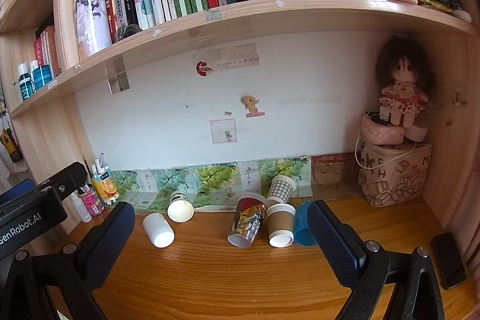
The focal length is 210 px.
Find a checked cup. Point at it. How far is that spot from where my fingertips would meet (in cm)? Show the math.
Where the fingertips would meet: at (223, 199), depth ≈ 12.9 cm
Checked cup: at (280, 189), depth ≈ 52.0 cm
Forward = object depth - fingertip depth = 52.0 - 12.9 = 39.1 cm
Right of the fingertips ≈ 15.2 cm
Down from the fingertips ≈ 8.6 cm
Distance = √(forward² + right² + down²) = √(39.1² + 15.2² + 8.6²) = 42.8 cm
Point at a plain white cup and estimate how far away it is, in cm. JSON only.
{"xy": [158, 229], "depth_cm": 46.9}
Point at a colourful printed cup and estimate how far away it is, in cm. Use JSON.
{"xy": [247, 222], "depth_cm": 43.2}
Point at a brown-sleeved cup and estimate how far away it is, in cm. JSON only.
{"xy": [280, 225], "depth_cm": 40.7}
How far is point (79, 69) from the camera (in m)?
0.260
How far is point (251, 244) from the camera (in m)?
0.438
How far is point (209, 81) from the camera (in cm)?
53.5
